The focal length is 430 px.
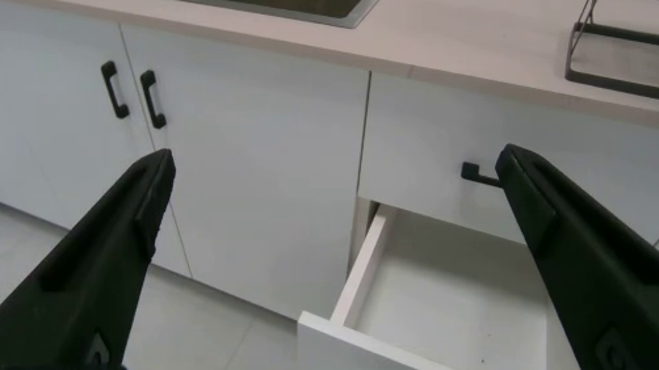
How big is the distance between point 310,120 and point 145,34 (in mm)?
280

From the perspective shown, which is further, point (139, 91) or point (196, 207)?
point (196, 207)

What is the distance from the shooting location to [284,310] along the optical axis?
959 millimetres

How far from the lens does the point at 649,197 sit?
52.0 cm

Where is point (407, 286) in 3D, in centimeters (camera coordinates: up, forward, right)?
(-18.2, 76.9, 13.7)

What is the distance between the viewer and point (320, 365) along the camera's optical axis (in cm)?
53.8

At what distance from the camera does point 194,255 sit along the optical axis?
956 mm

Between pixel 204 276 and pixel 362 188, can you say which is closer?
pixel 362 188

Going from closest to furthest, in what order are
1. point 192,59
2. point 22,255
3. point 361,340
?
point 361,340, point 192,59, point 22,255

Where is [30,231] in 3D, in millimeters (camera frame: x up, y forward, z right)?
(-137, 1213, -875)

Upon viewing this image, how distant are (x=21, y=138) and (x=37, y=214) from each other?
288 mm

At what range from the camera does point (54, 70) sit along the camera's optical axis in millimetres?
755

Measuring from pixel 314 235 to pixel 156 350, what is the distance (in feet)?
1.769

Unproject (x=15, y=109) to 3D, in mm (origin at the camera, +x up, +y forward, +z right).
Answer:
(159, 875, -663)

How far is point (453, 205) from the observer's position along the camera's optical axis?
0.625 m

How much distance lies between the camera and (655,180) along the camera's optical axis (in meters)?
0.506

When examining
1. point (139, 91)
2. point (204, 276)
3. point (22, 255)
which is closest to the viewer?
point (139, 91)

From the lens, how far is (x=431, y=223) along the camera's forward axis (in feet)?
2.837

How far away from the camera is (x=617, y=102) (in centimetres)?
45.4

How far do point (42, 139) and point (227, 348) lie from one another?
0.627 m

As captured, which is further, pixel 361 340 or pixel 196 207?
pixel 196 207

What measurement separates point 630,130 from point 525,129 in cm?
10.2

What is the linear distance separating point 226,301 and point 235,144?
537mm
